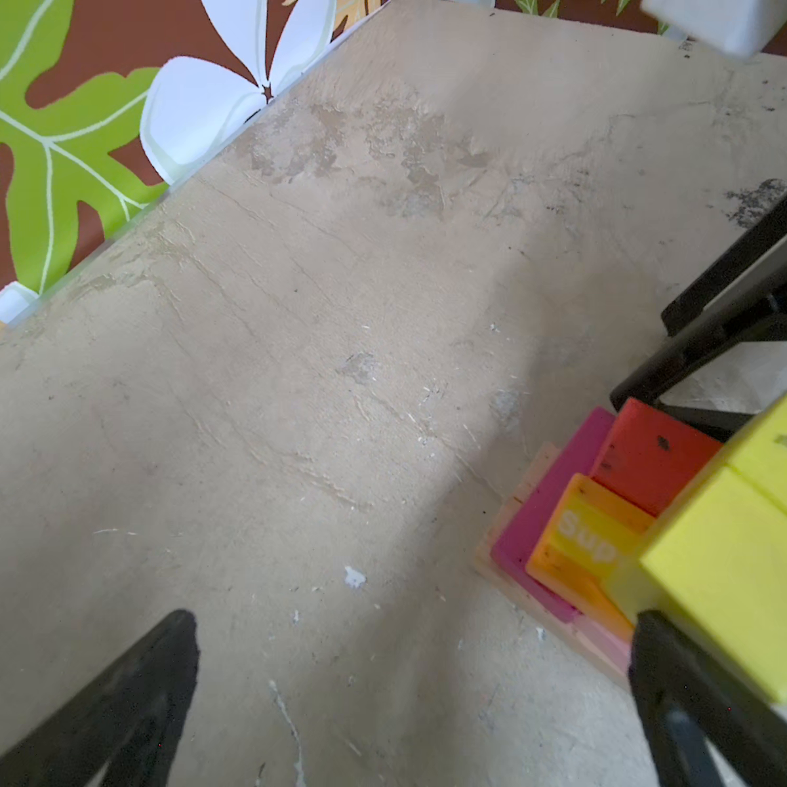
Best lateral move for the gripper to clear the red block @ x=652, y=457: left.
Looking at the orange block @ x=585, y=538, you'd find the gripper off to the left in this shot.
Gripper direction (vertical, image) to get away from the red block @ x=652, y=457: down.
